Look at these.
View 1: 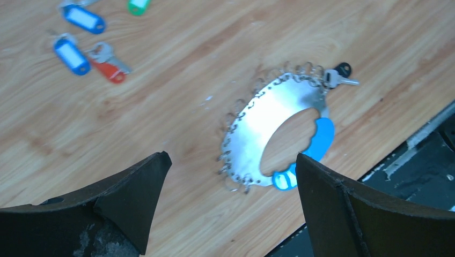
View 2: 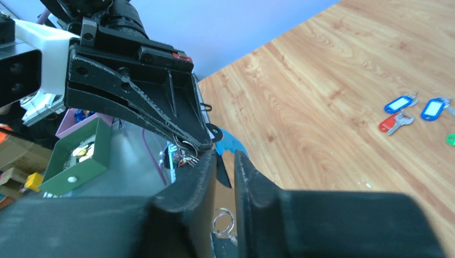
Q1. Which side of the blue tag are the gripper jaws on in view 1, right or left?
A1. right

